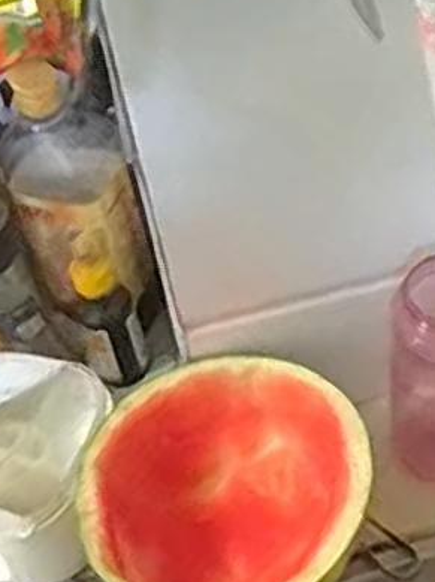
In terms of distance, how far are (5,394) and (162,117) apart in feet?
0.87

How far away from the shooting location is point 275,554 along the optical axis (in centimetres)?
71.8

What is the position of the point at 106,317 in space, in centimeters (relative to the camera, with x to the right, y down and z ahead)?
(-8.8, 2.1, 80.7)

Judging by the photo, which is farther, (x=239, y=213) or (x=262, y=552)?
(x=262, y=552)

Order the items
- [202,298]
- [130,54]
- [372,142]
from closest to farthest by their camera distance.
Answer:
[130,54] < [372,142] < [202,298]

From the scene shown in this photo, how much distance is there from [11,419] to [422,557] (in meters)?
0.32

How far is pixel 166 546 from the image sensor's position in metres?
0.73

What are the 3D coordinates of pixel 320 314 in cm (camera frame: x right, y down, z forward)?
(7.5, 1.7, 71.5)

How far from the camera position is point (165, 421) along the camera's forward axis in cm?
72.5

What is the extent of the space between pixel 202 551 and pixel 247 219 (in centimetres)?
25.8

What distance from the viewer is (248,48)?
1.859 feet

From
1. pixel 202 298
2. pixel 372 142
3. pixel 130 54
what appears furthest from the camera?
pixel 202 298

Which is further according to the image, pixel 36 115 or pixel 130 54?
pixel 36 115

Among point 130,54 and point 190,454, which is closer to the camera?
point 130,54

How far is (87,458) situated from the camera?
68.7cm

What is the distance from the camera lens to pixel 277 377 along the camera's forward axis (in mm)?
717

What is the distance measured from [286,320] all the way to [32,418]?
20.2cm

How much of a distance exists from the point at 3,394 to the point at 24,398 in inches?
0.60

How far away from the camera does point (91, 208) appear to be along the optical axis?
0.77 m

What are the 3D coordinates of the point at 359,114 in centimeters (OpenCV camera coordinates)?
(9.0, -11.2, 61.5)

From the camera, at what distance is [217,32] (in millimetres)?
552

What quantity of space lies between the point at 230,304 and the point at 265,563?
18.9cm

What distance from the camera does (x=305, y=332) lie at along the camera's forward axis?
72.9 cm
